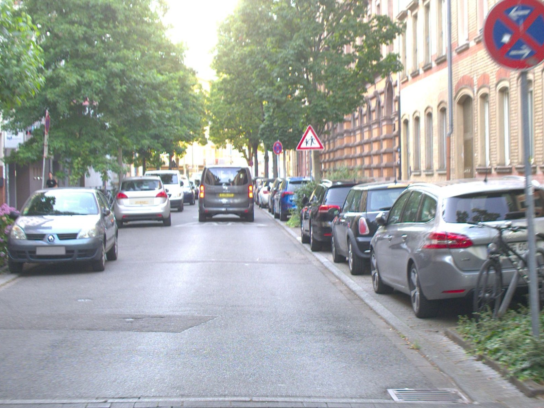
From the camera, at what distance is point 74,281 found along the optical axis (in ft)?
59.2

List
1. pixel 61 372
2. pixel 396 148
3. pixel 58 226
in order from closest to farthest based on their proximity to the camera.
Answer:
pixel 61 372, pixel 58 226, pixel 396 148

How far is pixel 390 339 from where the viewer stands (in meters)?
11.5

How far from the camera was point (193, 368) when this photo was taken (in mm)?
9623

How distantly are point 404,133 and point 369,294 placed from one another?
32.2m

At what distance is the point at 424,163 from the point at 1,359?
31651 mm

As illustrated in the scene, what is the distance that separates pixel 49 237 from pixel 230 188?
1909 centimetres

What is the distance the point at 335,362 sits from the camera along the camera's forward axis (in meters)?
10.2

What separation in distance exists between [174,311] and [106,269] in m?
6.08

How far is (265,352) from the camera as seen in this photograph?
10717mm

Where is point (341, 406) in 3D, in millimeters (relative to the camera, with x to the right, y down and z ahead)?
(487, 1403, 8137)

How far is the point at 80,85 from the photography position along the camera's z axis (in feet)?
116

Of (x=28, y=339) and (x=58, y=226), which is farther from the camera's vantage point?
(x=58, y=226)

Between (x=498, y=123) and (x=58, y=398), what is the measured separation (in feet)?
76.0

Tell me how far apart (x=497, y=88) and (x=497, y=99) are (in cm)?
119

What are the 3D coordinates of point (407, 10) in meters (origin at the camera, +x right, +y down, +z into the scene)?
(5.07, -7.19, 43.61)

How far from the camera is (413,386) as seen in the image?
896 cm

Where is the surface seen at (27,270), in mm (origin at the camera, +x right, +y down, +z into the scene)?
(-4143, 1114, 19671)

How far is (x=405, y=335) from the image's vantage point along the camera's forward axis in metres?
11.8

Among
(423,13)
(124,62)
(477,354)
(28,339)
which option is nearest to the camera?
(477,354)

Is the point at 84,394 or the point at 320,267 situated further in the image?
the point at 320,267

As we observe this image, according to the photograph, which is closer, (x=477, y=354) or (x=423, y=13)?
(x=477, y=354)

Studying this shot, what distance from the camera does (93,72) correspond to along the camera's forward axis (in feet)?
118
